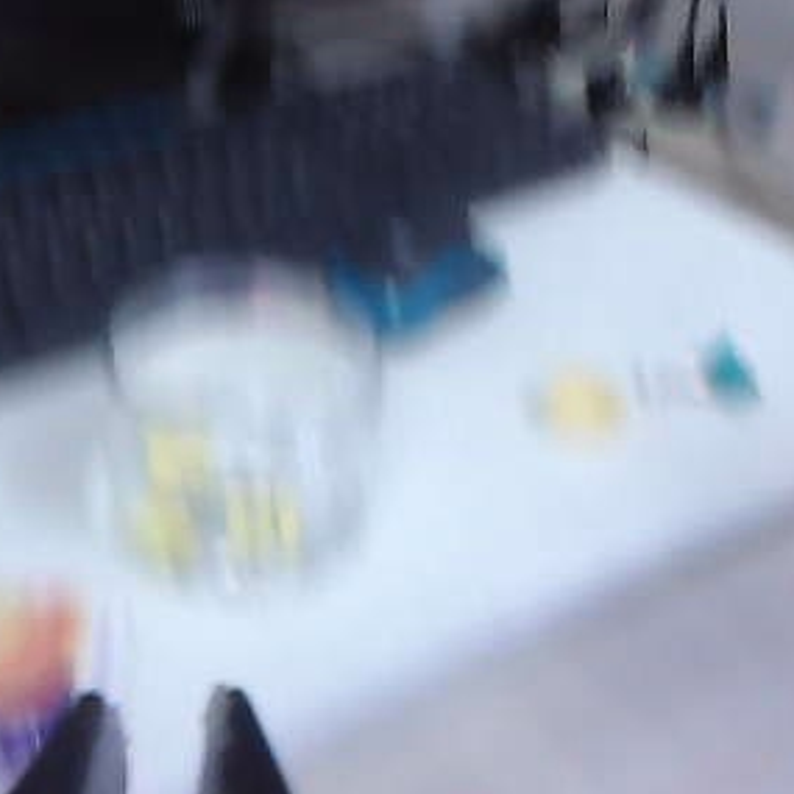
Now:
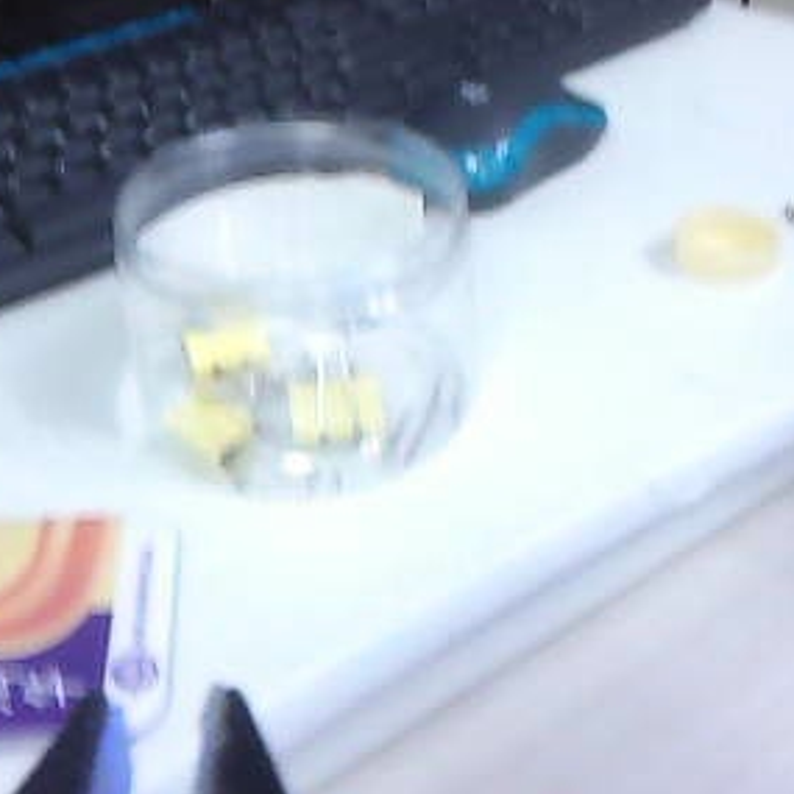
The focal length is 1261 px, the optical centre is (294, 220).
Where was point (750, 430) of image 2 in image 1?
[575, 570]
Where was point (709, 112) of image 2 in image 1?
[593, 273]
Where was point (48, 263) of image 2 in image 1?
[40, 361]
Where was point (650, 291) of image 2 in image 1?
[519, 439]
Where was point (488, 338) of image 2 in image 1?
[387, 467]
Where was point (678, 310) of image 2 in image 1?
[537, 459]
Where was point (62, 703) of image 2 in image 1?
[39, 746]
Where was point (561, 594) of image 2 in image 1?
[417, 685]
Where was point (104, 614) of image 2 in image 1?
[72, 677]
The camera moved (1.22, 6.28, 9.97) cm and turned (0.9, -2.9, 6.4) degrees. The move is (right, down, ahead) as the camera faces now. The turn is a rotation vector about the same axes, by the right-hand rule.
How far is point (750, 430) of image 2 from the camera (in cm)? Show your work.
Match in image 1: (575, 570)
Lens distortion: small
With the camera's turn undone = (575, 570) rotated by (-0.9, 2.9, -6.4) degrees = (683, 559)
Disparity in y = 559 - 430 = 129 px
Pixels from centre = 559 - 220 = 339 px
Depth = (focal length * move down - pixels from centre * move ahead) / disparity = (1261 * 6.28 - 339 * 9.97) / 129 = (7919.08 - 3379.83) / 129 = 4539.25 / 129 = 35.2 cm
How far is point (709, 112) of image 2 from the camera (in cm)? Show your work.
Match in image 1: (593, 273)
Lens distortion: small
With the camera's turn undone = (593, 273) rotated by (-0.9, 2.9, -6.4) degrees = (667, 256)
Disparity in y = 256 - 112 = 144 px
Pixels from centre = 256 - 220 = 36 px
Depth = (focal length * move down - pixels from centre * move ahead) / disparity = (1261 * 6.28 - 36 * 9.97) / 144 = (7919.08 - 358.92) / 144 = 7560.16 / 144 = 52.5 cm
